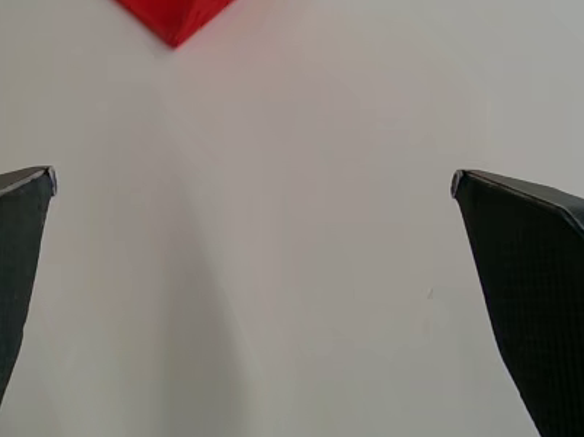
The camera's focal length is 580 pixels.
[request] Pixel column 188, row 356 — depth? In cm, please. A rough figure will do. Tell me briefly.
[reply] Maybe 18 centimeters.
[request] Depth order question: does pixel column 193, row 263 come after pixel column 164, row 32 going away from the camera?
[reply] No.
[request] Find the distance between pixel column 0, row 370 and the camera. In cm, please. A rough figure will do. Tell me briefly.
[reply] That's 7 centimeters.
